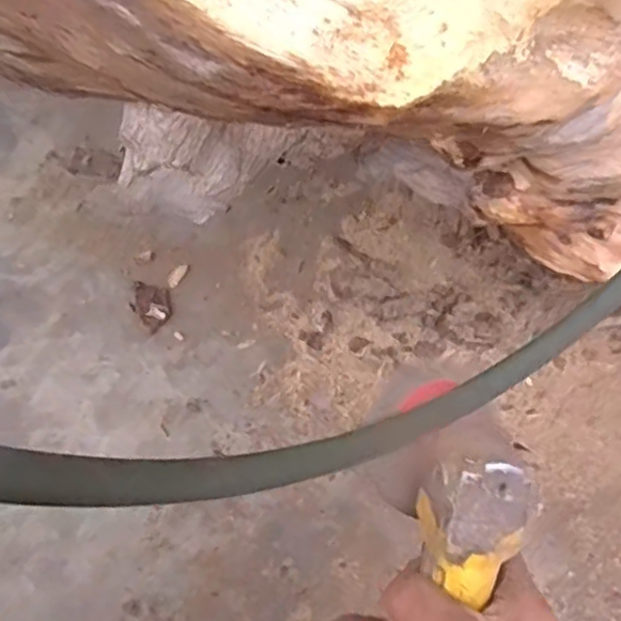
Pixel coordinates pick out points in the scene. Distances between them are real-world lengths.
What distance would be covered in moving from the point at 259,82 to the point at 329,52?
23 mm

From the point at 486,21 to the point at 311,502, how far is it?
0.573 m

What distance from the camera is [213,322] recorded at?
80.9 cm

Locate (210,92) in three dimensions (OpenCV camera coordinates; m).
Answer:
(-0.028, -0.061, 0.187)

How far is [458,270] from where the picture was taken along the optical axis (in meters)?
0.857

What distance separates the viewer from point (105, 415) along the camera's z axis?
739 mm

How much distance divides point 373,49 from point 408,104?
19 mm

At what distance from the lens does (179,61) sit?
180mm

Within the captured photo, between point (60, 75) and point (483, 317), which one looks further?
point (483, 317)

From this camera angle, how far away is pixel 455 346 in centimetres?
79.4

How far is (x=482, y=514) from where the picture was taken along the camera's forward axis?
0.355 m

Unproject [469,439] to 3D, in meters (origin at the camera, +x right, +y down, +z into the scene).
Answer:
(0.088, 0.071, 0.374)

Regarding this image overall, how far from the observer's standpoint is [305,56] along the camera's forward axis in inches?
6.98

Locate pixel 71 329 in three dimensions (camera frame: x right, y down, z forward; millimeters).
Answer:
(-281, 23, 781)

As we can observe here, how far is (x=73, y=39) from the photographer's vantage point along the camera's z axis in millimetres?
190

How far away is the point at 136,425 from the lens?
73.3 centimetres

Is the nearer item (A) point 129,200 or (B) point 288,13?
(B) point 288,13

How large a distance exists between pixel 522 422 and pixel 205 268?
0.415 meters

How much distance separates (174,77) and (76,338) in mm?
647

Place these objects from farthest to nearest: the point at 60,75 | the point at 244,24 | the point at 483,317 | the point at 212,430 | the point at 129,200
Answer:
the point at 483,317 → the point at 212,430 → the point at 129,200 → the point at 60,75 → the point at 244,24

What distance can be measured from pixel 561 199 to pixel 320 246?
423 millimetres

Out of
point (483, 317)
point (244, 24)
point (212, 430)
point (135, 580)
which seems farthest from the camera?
point (483, 317)
